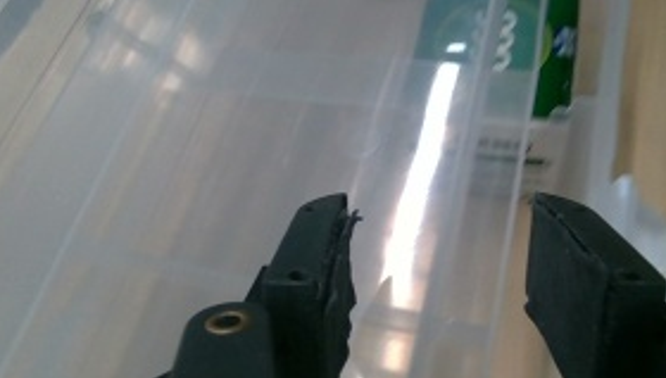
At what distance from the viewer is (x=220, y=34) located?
0.411 m

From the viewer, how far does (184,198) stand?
349 millimetres

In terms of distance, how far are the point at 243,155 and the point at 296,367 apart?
281mm

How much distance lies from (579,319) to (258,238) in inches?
10.00

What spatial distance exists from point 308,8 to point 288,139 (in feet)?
0.366

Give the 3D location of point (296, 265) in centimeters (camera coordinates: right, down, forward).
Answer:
(-0.6, 1.2, 8.4)

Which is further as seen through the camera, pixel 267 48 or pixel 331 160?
pixel 267 48

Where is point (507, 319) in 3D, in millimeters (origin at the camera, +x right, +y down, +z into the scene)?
(90, 67, 255)

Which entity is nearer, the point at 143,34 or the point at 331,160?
the point at 331,160

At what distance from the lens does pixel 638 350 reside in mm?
71

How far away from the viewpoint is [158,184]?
1.187 ft

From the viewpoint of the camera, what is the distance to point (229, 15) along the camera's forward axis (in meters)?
0.416

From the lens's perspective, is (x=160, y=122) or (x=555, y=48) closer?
(x=555, y=48)

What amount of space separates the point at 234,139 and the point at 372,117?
98 millimetres

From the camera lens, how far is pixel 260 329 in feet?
0.240

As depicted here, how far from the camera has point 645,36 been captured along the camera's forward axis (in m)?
0.302

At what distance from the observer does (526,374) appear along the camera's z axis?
0.241 meters

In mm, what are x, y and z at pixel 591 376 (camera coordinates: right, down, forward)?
(39, 29, 74)

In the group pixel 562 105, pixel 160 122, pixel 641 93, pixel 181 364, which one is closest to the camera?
pixel 181 364

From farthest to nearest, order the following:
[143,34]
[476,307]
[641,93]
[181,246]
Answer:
[143,34], [181,246], [641,93], [476,307]

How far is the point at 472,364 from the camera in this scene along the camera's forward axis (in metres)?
0.249

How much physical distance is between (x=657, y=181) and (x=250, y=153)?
0.245m

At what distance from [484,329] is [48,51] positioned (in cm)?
41.3
